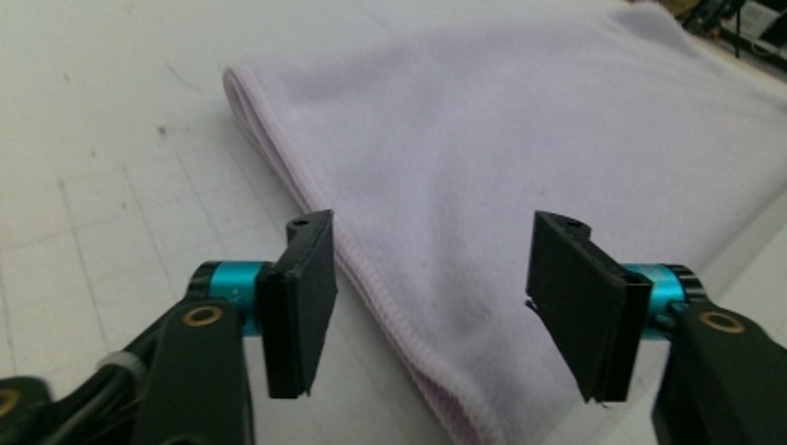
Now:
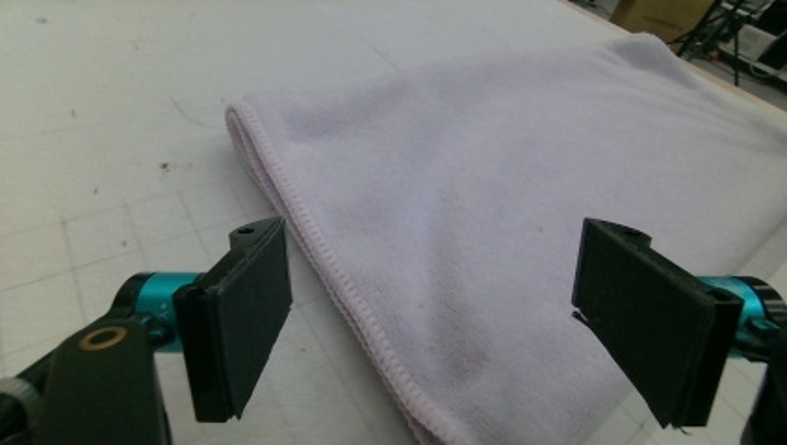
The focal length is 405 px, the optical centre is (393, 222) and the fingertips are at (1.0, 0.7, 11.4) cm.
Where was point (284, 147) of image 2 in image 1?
[285, 109]
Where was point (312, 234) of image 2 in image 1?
[314, 195]
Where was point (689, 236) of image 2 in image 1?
[691, 201]
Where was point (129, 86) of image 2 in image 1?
[122, 50]
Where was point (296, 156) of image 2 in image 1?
[296, 119]
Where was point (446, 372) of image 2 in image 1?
[449, 327]
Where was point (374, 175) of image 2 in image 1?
[375, 138]
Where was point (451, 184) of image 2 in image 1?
[453, 147]
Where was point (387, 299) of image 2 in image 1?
[389, 257]
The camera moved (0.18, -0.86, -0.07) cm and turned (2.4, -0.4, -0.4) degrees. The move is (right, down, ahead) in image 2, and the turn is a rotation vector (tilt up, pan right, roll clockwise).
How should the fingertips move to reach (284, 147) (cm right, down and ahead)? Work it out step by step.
Same point in image 1: (285, 109)
Lens distortion: small
With the camera's turn undone = (285, 109) rotated by (-2.4, 0.4, 0.4) degrees = (290, 127)
Disparity in y = 127 - 147 = -20 px
Pixels from centre = 127 - 222 = -95 px
Depth = (focal length * move down - pixels from centre * move ahead) / disparity = (405 * (-0.86) - (-95) * (-0.07)) / (-20) = (-348.3 - 6.65) / (-20) = -354.95 / (-20) = 17.7 cm
Right of the camera = (x - centre x) * depth / focal length = (284 - 393) * 17.7 / 405 = -4.8 cm
Down from the camera = (y - centre y) * depth / focal length = (147 - 222) * 17.7 / 405 = -3.3 cm
From the fingertips = (right, down, depth) - fingertips = (-4.8, -3.3, 17.7) - (1.0, 0.7, 11.4) = (-5.8, -4.0, 6.3) cm
Between the fingers? no
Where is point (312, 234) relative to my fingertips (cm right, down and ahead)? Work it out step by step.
Same point in image 1: (314, 195)
Lens distortion: small
With the camera's turn undone = (314, 195) rotated by (-2.4, 0.4, 0.4) degrees = (317, 211)
Disparity in y = 211 - 234 = -23 px
Pixels from centre = 211 - 222 = -11 px
Depth = (focal length * move down - pixels from centre * move ahead) / disparity = (405 * (-0.86) - (-11) * (-0.07)) / (-23) = (-348.3 - 0.77) / (-23) = -349.07 / (-23) = 15.2 cm
Right of the camera = (x - centre x) * depth / focal length = (312 - 393) * 15.2 / 405 = -3.0 cm
Down from the camera = (y - centre y) * depth / focal length = (234 - 222) * 15.2 / 405 = 0.5 cm
From the fingertips = (right, down, depth) - fingertips = (-3.0, 0.5, 15.2) - (1.0, 0.7, 11.4) = (-4.0, -0.2, 3.8) cm
Between the fingers? no
